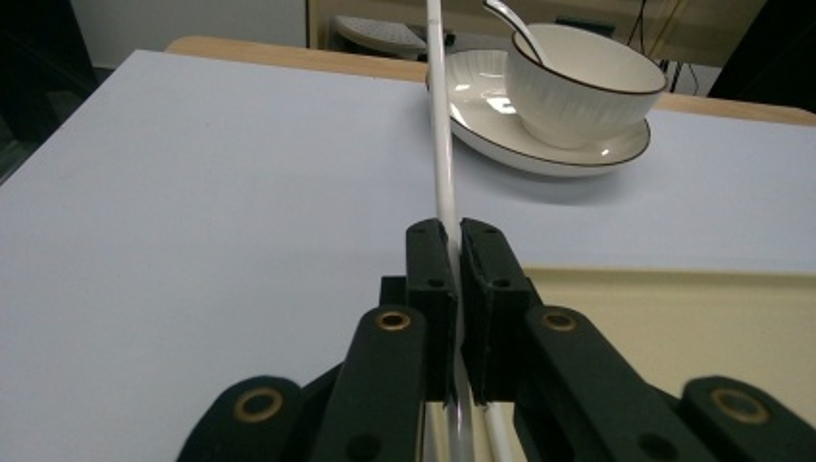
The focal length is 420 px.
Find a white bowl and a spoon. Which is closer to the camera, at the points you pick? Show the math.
White bowl: at (582, 101), depth ≈ 27.1 cm
Spoon: at (532, 41), depth ≈ 31.0 cm
Depths: 27.1 < 31.0
Answer: white bowl
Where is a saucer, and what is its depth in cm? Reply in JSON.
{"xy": [472, 101], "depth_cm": 36.4}
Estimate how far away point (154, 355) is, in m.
0.174
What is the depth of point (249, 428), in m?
0.053
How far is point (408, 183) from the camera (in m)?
0.281
